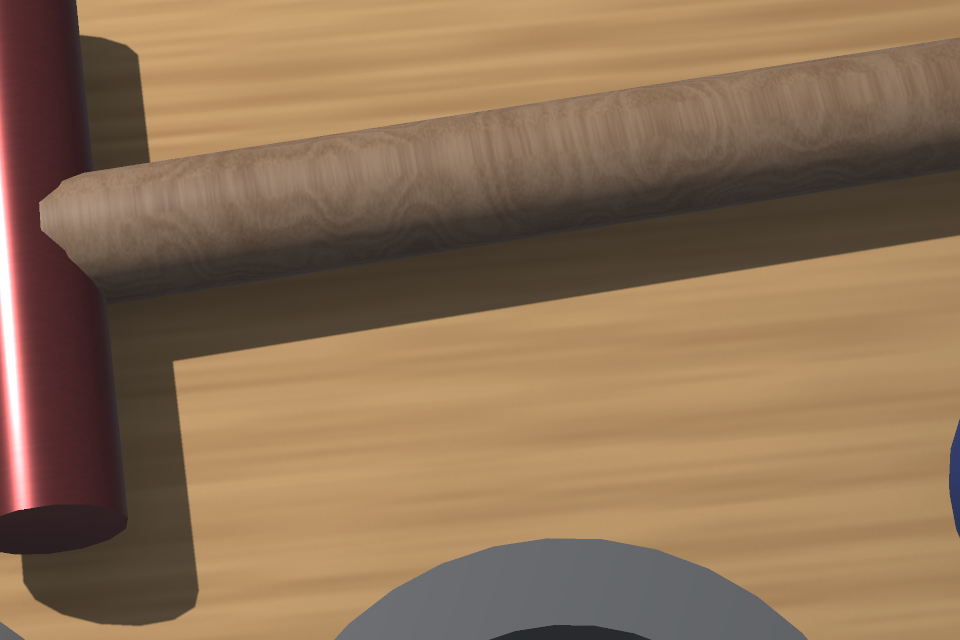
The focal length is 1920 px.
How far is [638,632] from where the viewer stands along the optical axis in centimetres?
31.6

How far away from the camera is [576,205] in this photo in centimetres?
35.3

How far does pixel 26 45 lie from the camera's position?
360mm

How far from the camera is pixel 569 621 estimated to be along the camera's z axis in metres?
0.317

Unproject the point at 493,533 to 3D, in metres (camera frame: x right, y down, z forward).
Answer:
(0.002, 0.039, 0.348)

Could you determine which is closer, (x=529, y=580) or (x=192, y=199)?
(x=529, y=580)

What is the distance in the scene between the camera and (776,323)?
1.192 feet

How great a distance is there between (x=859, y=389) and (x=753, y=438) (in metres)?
0.022

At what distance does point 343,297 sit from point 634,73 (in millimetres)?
75

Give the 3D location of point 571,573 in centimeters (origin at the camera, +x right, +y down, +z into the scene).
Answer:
(1.5, 4.2, 32.0)

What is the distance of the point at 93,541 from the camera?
1.133 ft

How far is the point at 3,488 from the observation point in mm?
326

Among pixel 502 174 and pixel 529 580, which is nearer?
pixel 529 580

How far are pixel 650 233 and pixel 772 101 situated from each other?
36 millimetres

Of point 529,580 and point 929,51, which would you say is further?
point 929,51

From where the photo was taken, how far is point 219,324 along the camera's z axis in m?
0.365

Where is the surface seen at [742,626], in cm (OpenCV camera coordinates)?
(4.3, 5.1, 31.6)

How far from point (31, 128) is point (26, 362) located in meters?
0.047

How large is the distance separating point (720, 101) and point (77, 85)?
12.2cm

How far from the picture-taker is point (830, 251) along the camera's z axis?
36.9 centimetres

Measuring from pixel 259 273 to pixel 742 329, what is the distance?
9.1 centimetres
